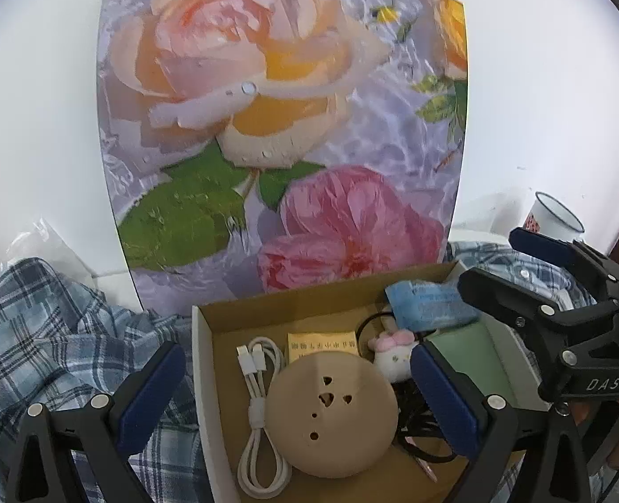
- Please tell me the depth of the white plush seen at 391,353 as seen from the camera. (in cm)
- 17.0 centimeters.
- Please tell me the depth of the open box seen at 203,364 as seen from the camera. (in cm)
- 14.7 centimeters.
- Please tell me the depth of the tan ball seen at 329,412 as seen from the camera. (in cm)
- 13.4 centimeters.
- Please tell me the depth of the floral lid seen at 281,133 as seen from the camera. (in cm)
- 16.9 centimeters.
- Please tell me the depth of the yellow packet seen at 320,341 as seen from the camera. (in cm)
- 18.2 centimeters.
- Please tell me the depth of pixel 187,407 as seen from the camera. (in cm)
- 14.6 centimeters.
